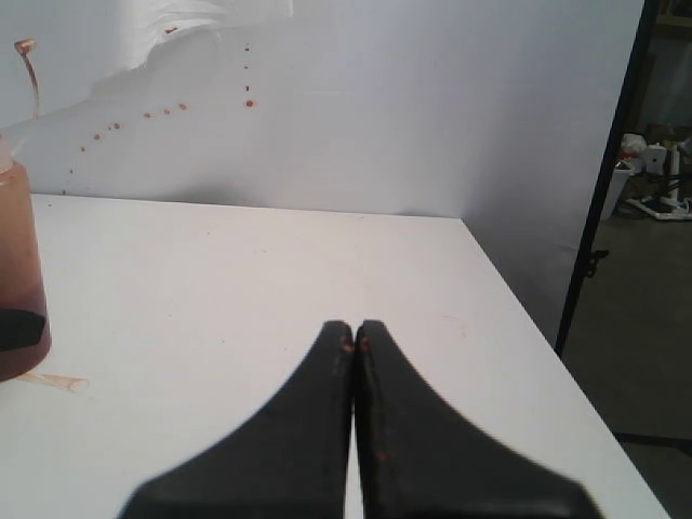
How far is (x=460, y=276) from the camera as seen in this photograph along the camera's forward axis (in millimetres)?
612

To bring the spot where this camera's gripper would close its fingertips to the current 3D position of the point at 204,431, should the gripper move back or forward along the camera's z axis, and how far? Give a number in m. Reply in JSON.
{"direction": "forward", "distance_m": 0.246}

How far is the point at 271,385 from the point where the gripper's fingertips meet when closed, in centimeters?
31.1

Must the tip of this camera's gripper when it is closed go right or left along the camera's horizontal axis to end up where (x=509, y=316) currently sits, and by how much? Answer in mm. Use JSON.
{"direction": "right", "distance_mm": 167}

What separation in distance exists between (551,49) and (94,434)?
24.88 inches

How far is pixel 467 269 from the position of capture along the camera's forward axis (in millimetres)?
628

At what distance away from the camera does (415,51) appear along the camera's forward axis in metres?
0.66

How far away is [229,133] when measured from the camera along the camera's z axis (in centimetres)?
69.4

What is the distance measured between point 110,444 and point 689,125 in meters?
4.18

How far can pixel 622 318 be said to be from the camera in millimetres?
2043

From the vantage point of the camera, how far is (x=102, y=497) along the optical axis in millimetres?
314

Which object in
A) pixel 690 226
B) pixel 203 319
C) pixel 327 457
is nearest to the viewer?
pixel 327 457

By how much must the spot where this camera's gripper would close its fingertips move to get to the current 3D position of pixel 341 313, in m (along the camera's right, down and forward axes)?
(-0.005, 0.040, 0.396)

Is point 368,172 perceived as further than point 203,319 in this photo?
Yes

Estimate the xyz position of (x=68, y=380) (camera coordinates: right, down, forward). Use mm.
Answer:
(-204, 105, 397)

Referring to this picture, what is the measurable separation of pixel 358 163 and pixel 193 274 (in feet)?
0.92

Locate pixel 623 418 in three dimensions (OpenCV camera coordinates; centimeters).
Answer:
(79.0, 51.5, 152.7)

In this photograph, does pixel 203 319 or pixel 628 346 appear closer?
pixel 203 319

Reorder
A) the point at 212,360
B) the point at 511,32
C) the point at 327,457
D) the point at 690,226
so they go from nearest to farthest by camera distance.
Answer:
the point at 327,457, the point at 212,360, the point at 511,32, the point at 690,226

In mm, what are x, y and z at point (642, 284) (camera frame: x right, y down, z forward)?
(1287, 204, 2322)

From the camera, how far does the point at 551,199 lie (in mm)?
749

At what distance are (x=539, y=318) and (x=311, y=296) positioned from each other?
0.46 meters

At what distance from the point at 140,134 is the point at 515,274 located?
0.56 m

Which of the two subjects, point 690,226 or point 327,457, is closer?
point 327,457

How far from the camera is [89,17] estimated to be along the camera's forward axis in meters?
0.57

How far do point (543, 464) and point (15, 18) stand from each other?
2.191 ft

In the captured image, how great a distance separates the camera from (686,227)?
3062 millimetres
